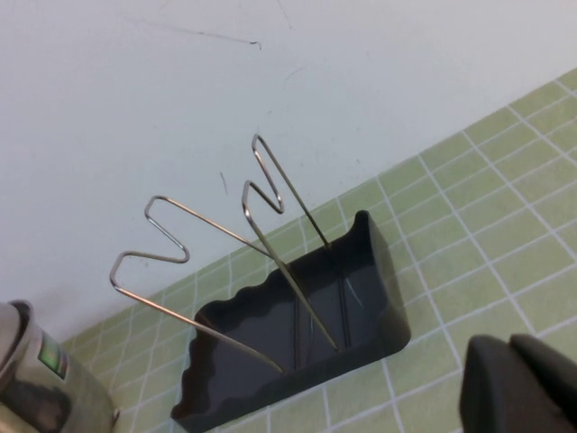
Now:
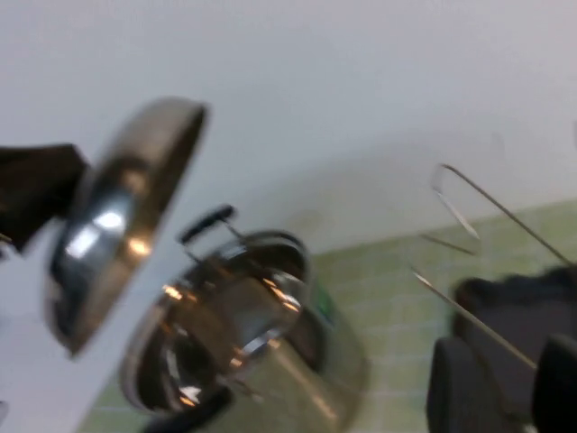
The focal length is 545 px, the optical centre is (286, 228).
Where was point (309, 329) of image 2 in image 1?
[33, 387]
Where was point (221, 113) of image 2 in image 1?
out of view
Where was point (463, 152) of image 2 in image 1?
[186, 192]
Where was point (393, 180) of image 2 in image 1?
[131, 233]
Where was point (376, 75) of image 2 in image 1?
[82, 129]
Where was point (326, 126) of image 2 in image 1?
[47, 189]
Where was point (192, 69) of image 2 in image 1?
out of view
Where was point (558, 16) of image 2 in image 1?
[224, 56]
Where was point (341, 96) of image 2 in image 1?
[53, 156]
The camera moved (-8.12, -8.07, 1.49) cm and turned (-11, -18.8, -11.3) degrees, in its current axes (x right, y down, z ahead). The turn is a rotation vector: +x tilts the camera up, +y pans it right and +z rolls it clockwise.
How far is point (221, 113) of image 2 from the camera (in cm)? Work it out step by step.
Match in image 1: out of view, so can't triangulate
Estimated depth ≈ 66.9 cm
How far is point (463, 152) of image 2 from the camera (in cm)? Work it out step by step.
Match in image 1: (186, 192)
Lens distortion: small
Corrected for the turn = (186, 192) rotated by (11, 18.8, 11.3) degrees = (386, 83)
Disparity in x = 386 - 463 = -77 px
Pixels from centre = 386 - 286 = 100 px
Depth = (focal length × move right - pixels from centre × move ahead) / disparity = (545 × (-8.12) - 100 × 1.49) / (-77) = (-4425.4 - 149) / (-77) = -4574.4 / (-77) = 59.4 cm
